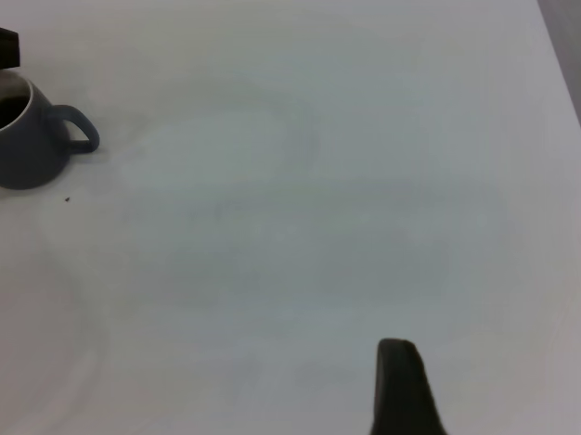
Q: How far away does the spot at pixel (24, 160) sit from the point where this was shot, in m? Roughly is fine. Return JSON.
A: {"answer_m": 0.54}
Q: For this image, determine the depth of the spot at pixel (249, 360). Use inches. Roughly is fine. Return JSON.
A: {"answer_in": 19}
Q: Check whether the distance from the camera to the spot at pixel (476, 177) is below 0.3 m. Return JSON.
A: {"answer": false}
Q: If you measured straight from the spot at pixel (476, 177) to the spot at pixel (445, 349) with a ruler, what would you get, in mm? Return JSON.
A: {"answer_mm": 187}
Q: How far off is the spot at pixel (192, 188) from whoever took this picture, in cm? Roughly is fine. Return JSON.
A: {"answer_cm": 57}
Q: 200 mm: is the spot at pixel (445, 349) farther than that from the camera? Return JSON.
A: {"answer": true}
